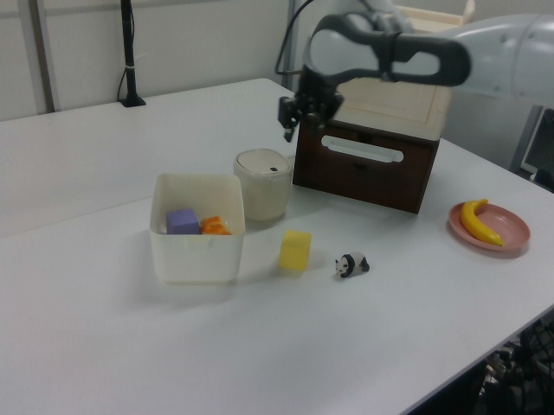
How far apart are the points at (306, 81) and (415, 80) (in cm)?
29.4
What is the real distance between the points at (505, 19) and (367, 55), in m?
0.178
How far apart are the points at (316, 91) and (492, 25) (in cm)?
36.2
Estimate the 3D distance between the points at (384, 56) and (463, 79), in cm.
11.0
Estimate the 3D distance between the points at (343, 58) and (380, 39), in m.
0.064
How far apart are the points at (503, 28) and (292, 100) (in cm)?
42.2
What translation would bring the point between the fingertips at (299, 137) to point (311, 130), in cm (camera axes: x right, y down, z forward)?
2.4, -1.4, 1.2
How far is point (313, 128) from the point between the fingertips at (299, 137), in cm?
3.4
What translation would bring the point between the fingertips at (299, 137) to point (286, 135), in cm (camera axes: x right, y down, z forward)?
-2.7, 0.1, -3.5
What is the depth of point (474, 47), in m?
0.655
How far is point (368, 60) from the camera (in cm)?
73.8
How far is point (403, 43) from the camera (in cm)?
69.7
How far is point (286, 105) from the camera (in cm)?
98.1
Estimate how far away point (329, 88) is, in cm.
95.9
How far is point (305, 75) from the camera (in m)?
0.962
